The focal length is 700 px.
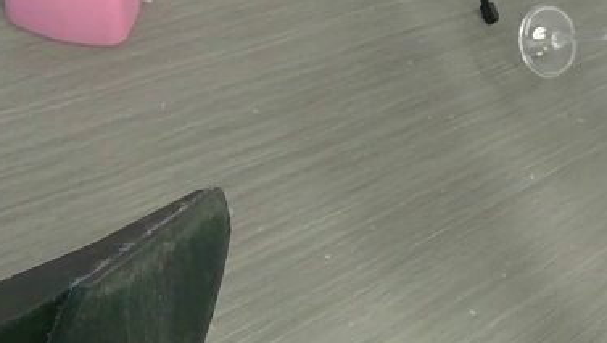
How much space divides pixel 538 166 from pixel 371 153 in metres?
0.162

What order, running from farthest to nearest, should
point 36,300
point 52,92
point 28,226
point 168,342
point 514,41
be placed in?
point 514,41, point 52,92, point 28,226, point 168,342, point 36,300

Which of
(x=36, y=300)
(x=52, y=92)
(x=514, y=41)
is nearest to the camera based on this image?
(x=36, y=300)

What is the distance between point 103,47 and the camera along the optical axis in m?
0.572

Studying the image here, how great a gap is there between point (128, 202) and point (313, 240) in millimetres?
134

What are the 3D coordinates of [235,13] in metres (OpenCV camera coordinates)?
(-0.056, -0.137, 0.613)

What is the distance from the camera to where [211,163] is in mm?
549

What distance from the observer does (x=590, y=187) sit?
2.034 feet

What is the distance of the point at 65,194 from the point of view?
20.35 inches

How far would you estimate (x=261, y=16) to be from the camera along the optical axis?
2.030ft

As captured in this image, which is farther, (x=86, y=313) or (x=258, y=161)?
(x=258, y=161)

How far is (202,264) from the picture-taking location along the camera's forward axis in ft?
0.457

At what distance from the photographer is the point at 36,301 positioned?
93 mm

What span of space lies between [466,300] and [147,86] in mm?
299

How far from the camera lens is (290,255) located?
0.531 meters

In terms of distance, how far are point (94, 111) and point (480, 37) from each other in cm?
35.8

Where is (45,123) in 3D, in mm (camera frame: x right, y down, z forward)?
(-178, -36, 536)

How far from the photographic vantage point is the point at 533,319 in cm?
54.9

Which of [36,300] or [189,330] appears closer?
[36,300]

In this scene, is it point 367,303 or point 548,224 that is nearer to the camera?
point 367,303

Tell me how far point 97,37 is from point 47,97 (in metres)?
0.057

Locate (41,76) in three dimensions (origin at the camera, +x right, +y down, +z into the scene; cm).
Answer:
(-18.8, -7.1, 55.0)

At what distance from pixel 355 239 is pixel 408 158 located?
89 millimetres
